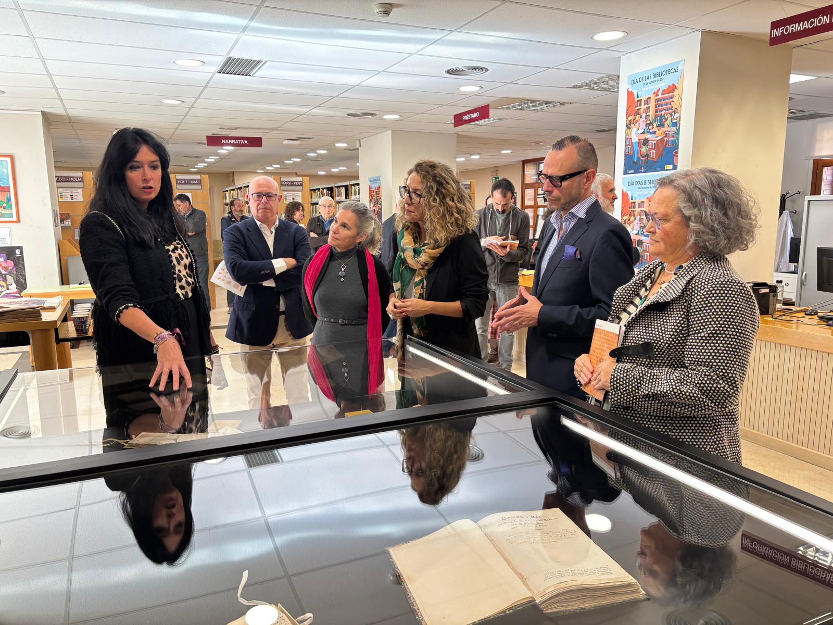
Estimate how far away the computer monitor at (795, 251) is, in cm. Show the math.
Edge pixels: (795, 236), (793, 264)
Actual size ≈ 40.2 cm
Size in the image = √((795 - 793)² + (264 - 236)²) = 28 px
Focal length ≈ 580 px
Depth = focal length × actual size / size in the image = 580 × 40.2 / 28 = 832.7 cm
